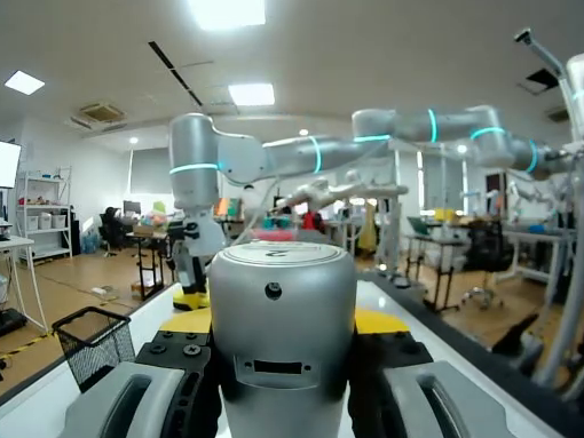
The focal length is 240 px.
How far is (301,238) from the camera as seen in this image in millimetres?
1886

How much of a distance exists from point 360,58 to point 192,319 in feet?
9.443

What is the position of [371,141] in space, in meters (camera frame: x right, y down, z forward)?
(0.249, -0.240, 0.700)

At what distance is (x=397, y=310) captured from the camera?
50.0cm

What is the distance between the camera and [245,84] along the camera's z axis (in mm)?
2835

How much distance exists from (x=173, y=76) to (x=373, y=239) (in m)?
4.022

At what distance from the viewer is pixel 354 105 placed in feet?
11.380

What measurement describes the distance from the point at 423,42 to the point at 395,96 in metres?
1.312

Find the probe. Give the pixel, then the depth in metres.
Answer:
(284, 347), 0.070 metres

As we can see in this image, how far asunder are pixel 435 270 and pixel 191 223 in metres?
3.815

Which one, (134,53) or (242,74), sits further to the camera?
(242,74)

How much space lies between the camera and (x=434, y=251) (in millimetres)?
3610

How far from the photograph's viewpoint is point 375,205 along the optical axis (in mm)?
4283

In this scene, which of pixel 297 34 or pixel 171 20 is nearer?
pixel 171 20

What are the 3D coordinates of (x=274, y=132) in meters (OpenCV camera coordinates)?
(-0.346, -1.703, 4.538)

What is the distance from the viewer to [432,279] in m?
2.831

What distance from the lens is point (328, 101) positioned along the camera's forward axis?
3366mm

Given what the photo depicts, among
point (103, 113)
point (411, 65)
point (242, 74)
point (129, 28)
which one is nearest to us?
point (129, 28)
